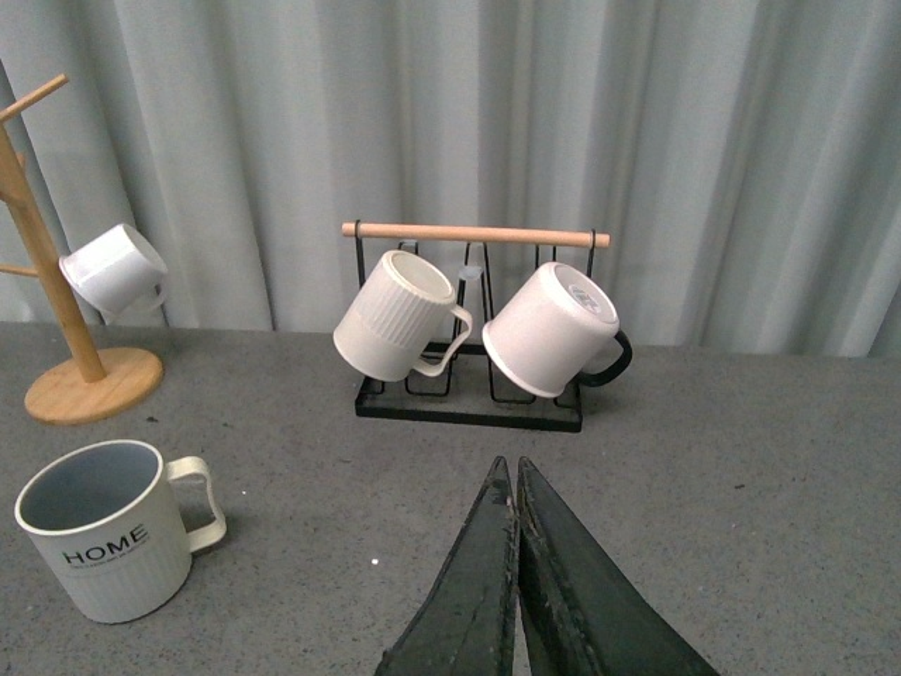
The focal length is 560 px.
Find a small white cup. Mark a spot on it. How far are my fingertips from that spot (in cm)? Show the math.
Where the fingertips would meet: at (495, 470), depth ≈ 10.0 cm
Small white cup: at (117, 266), depth ≈ 53.0 cm
Ahead = object depth − fingertip depth = 53.0 − 10.0 = 43.0 cm
Right of the fingertips ≈ -32.6 cm
Down from the fingertips ≈ -9.7 cm
Straight-line distance = √(ahead² + right² + down²) = √(43.0² + (-32.6)² + (-9.7)²) = 54.8 cm
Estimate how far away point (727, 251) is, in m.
0.662
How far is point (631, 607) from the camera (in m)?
0.065
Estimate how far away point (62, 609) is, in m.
0.380
